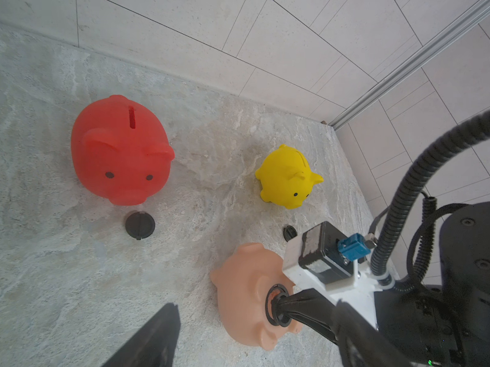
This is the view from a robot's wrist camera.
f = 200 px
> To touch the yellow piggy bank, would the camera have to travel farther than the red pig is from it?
yes
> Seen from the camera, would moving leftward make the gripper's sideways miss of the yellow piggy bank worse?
yes
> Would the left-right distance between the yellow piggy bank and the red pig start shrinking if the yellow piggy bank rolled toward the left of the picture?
yes
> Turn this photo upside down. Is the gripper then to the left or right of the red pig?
left
